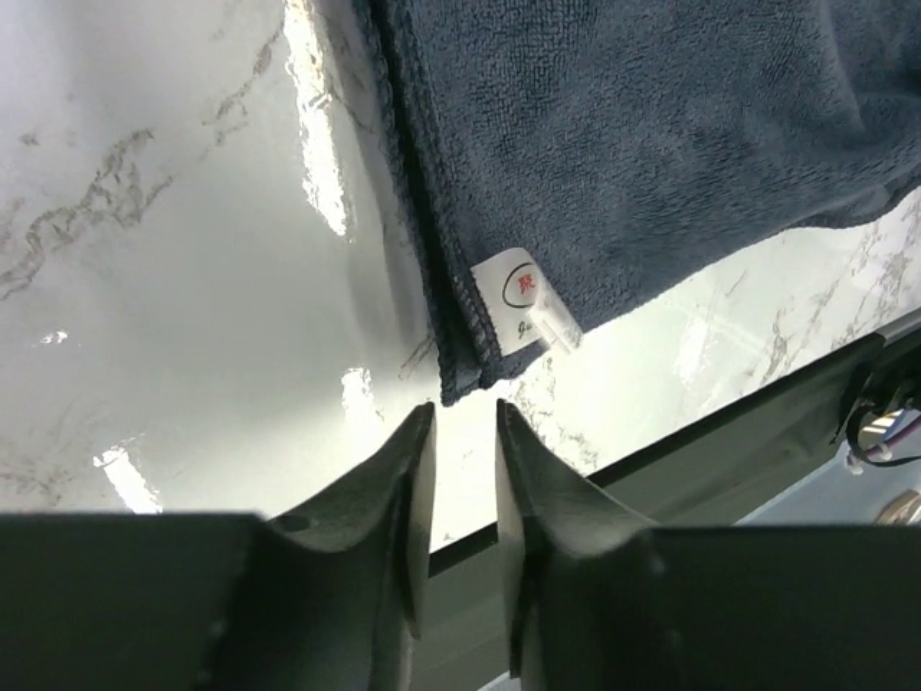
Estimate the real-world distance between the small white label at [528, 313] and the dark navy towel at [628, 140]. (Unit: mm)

54

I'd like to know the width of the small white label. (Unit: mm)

19

